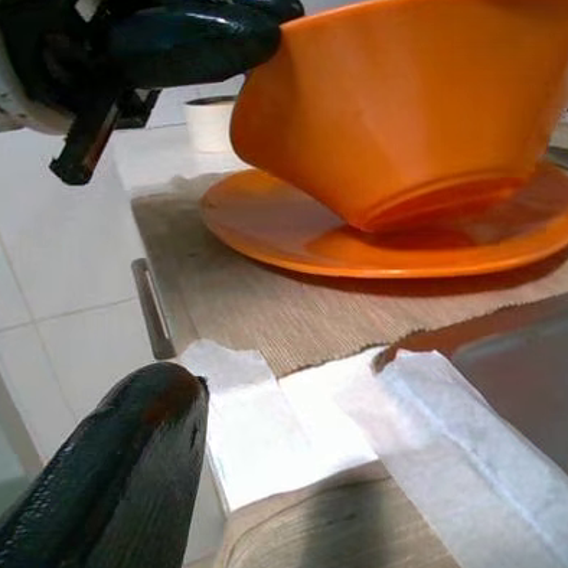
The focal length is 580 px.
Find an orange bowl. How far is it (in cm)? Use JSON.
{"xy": [408, 108], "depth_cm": 23.0}
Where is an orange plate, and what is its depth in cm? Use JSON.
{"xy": [545, 215], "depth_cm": 31.6}
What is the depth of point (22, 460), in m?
0.917
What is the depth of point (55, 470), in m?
0.066
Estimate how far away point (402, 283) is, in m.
0.267
